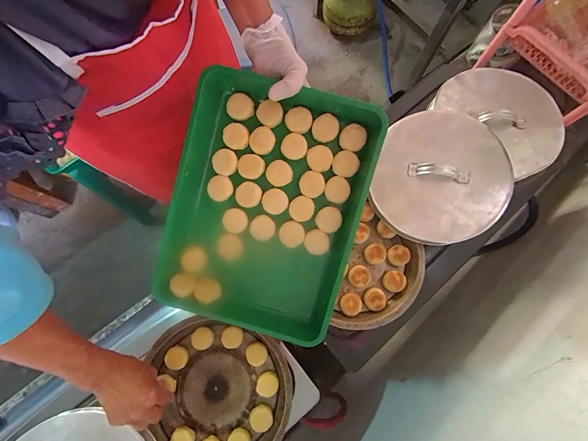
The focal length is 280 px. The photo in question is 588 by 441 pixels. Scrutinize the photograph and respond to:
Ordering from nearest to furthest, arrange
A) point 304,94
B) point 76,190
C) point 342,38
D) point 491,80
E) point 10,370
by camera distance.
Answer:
1. point 304,94
2. point 491,80
3. point 10,370
4. point 76,190
5. point 342,38

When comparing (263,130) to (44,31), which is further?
(263,130)

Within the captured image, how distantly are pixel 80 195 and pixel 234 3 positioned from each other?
116.8 cm

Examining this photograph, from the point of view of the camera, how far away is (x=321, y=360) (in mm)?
653

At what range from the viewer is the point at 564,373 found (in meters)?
0.385

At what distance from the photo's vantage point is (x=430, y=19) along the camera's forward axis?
124.2cm

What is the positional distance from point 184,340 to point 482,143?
0.676 meters

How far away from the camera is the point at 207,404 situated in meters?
0.492

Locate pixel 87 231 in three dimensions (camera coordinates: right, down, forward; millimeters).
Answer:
(-866, 47, 1171)

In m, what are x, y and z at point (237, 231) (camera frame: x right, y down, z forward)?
(-0.088, 0.016, 0.436)

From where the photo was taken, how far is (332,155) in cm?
42.0

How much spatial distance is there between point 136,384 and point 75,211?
1060 mm

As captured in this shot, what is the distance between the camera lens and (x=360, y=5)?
4.064 ft

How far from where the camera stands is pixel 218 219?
453mm

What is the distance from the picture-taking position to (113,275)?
118.0 centimetres

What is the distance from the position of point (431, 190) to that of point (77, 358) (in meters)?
0.607

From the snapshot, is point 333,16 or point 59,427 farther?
point 333,16

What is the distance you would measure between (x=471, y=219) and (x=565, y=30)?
564 mm

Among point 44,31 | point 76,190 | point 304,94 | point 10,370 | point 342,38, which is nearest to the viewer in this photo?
point 44,31

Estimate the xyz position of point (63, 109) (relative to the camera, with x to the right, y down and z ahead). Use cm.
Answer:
(-19.7, -9.5, 24.0)

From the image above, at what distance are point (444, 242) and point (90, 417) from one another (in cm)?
64.7

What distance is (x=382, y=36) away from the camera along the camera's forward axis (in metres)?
1.287

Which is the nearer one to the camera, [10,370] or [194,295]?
[194,295]
